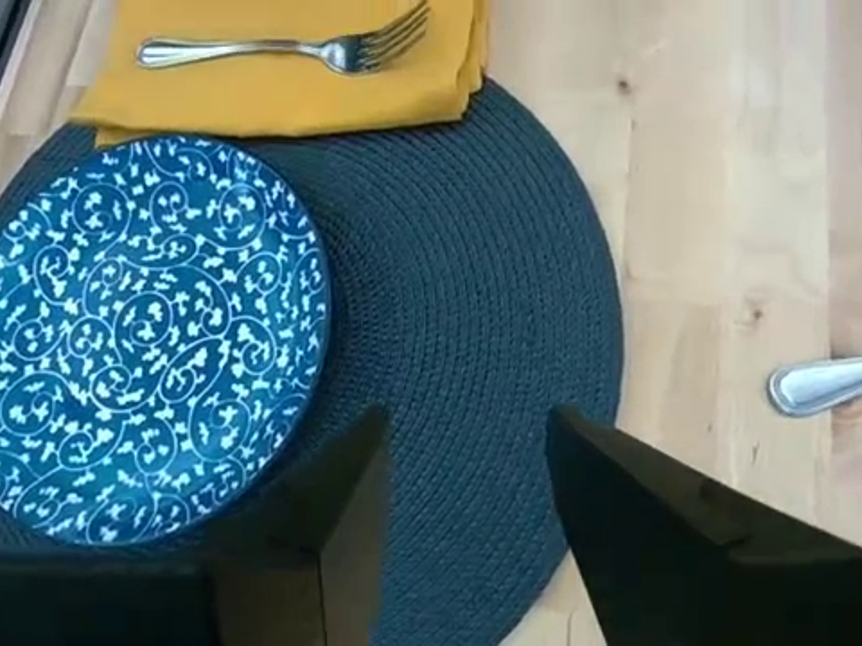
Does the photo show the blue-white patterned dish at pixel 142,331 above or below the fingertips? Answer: Above.
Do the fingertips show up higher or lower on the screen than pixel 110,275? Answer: Lower.
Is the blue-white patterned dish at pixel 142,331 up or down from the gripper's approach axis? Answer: Down.
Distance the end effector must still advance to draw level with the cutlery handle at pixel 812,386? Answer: 5 inches.
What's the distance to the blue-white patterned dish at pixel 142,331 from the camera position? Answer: 12 inches.
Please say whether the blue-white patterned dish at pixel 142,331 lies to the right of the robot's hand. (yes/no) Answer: No.
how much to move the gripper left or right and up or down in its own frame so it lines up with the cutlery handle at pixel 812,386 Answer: 6 inches to the right, 2 inches down.
